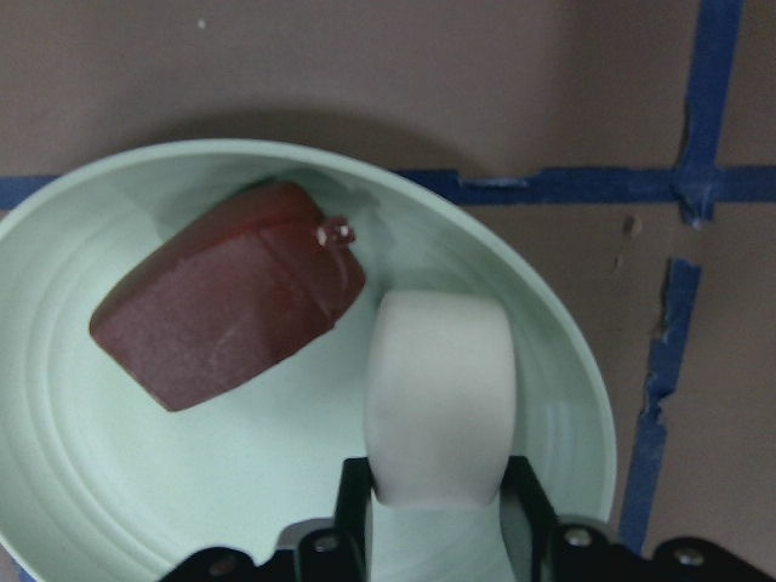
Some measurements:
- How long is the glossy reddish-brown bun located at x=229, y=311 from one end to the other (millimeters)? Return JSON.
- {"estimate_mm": 62}
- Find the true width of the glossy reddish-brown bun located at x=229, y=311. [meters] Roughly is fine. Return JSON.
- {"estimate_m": 0.04}
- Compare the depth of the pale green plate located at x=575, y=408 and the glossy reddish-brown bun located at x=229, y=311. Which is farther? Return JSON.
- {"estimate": "pale green plate"}
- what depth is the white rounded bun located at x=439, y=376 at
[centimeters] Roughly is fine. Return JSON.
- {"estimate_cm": 13}
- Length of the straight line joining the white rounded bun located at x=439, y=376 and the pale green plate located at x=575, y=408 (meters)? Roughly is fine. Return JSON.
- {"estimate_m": 0.05}
